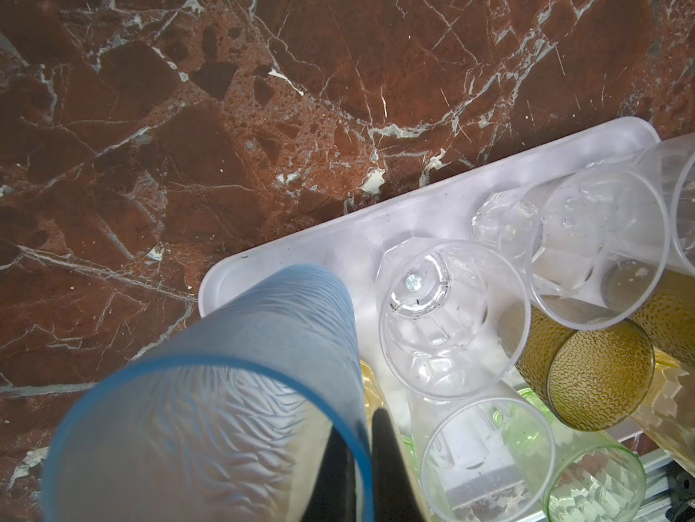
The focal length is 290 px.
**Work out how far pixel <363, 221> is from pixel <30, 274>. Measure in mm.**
Roughly 248 mm.

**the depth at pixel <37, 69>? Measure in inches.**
Roughly 8.3 in.

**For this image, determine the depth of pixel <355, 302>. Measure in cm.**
Roughly 24.1 cm.

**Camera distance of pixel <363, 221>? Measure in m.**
Roughly 0.229 m.

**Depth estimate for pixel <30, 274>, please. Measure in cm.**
Roughly 23.5 cm.

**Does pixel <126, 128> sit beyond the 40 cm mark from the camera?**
No.

